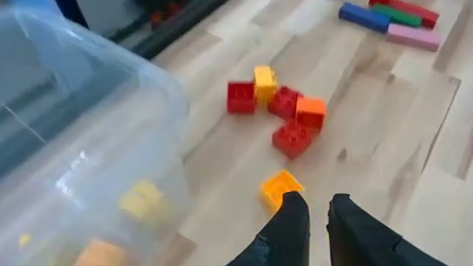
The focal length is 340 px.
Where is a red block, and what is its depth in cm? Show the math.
Location: (241, 102)
Opposite edges: (227, 98), (255, 98)
Size in the image = 255 - 227 = 28 px
Real size ≈ 3.2 cm
Distance from the camera = focal length * real size / size in the image = 340 * 3.2 / 28 = 38.9 cm
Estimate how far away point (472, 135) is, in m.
0.407
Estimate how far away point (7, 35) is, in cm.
26.0
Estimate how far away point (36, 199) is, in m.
0.332
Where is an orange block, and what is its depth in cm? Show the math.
Location: (310, 114)
Opposite edges: (296, 111), (325, 115)
Size in the image = sqrt((325 - 296)^2 + (115 - 111)^2) = 29 px
Real size ≈ 3.2 cm
Distance from the camera = focal length * real size / size in the image = 340 * 3.2 / 29 = 37.5 cm
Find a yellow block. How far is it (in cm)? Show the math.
Location: (265, 75)
Opposite edges: (263, 66), (268, 104)
Size in the image = sqrt((268 - 263)^2 + (104 - 66)^2) = 38 px
Real size ≈ 4.5 cm
Distance from the camera = focal length * real size / size in the image = 340 * 4.5 / 38 = 40.3 cm
